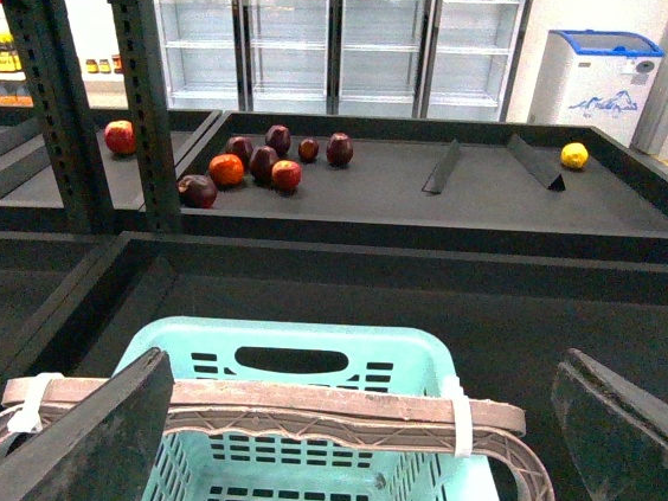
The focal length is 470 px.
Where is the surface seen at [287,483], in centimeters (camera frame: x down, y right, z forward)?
(25.3, -5.1, 50.2)

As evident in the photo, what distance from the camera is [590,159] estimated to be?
146.0cm

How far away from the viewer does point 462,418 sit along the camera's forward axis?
0.732ft

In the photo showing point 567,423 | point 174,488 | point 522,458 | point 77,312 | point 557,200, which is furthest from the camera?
point 557,200

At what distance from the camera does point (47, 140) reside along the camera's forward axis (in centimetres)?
76.8

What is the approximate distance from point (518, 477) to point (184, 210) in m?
0.83

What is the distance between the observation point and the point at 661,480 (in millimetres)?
74

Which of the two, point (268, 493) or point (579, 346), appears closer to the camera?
point (268, 493)

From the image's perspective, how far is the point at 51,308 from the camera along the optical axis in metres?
0.65

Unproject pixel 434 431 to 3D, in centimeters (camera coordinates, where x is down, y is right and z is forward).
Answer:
(8.5, 4.7, 22.1)

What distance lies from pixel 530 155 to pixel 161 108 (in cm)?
104.5

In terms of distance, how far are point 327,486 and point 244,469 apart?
0.304 ft

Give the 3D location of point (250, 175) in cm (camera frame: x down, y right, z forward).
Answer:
(-20.1, -22.6, 127.4)

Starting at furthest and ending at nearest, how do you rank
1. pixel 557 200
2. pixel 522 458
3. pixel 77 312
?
pixel 557 200 → pixel 77 312 → pixel 522 458

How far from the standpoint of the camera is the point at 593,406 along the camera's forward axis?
8.9cm

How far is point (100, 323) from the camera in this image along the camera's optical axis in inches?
27.86

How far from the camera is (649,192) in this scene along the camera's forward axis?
3.935 ft

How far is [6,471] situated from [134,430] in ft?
0.08

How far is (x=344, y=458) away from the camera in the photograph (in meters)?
0.51

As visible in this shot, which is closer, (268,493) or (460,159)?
(268,493)

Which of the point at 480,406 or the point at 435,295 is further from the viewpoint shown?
the point at 435,295

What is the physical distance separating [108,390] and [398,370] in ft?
1.29

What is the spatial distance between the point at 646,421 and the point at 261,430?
0.592 ft
